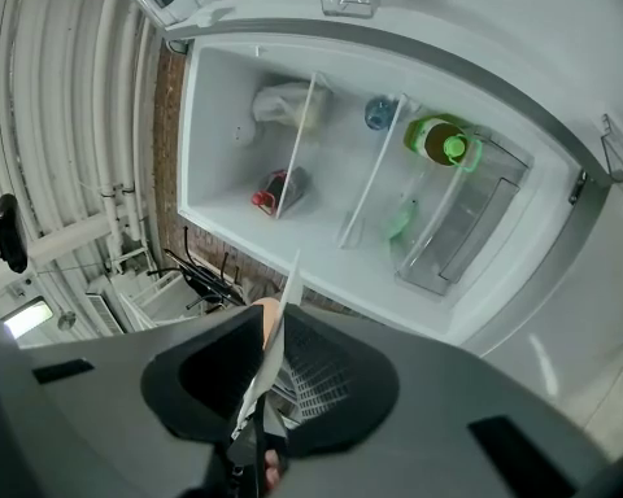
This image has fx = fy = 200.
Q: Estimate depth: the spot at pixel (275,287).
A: about 31.2 inches
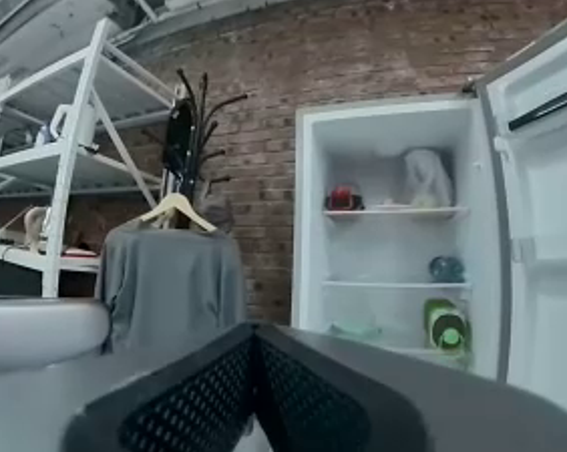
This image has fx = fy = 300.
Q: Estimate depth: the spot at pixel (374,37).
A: about 52.1 inches
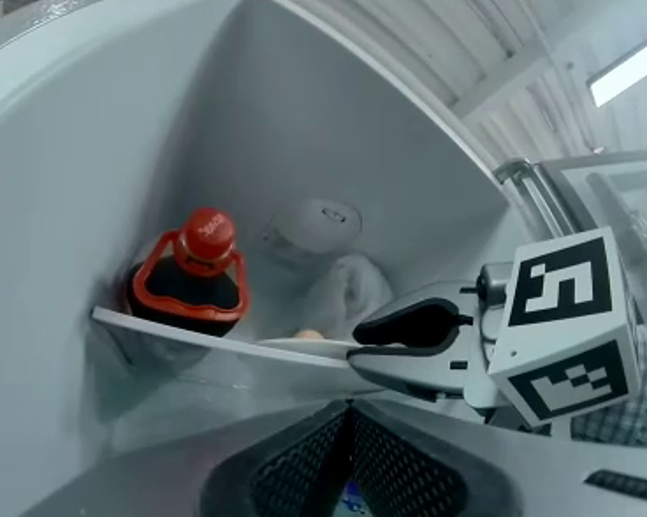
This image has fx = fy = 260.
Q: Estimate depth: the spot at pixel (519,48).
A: about 45.6 inches
